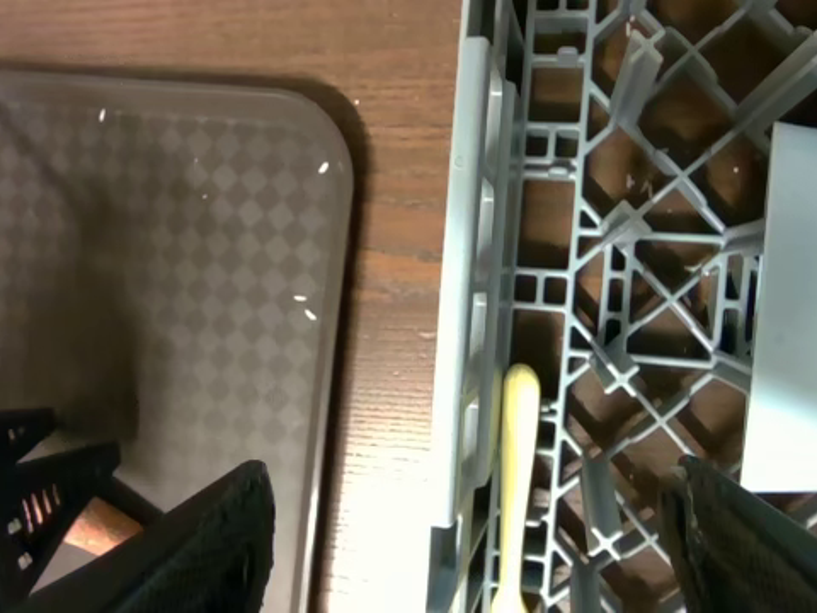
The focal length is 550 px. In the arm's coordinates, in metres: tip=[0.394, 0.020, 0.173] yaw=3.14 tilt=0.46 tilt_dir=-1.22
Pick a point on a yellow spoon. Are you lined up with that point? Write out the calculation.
Yellow spoon: pixel (521, 382)
Spot straight below the gripper: (521, 384)
Offset right in the image ≈ 0.000 m
Offset up in the image ≈ 0.001 m
Image right, in the arm's axes = (cos(yaw), sin(yaw)) = (cos(3.14), sin(3.14)) = (-1.000, 0.002)
Image up, in the arm's axes = (-sin(yaw), cos(yaw)) = (-0.002, -1.000)
Move = offset right × image right + offset up × image up = 0.000 × (-1.000, 0.002) + 0.001 × (-0.002, -1.000) = (0.000, -0.001) m
Target = tip + move = (0.394, 0.020) + (0.000, -0.001) = (0.394, 0.019) m
Length of the move = √(0.000² + (-0.001)²) = 0.001 m
Lined up (within 0.02 m)? 0.001 < 0.02, so yes
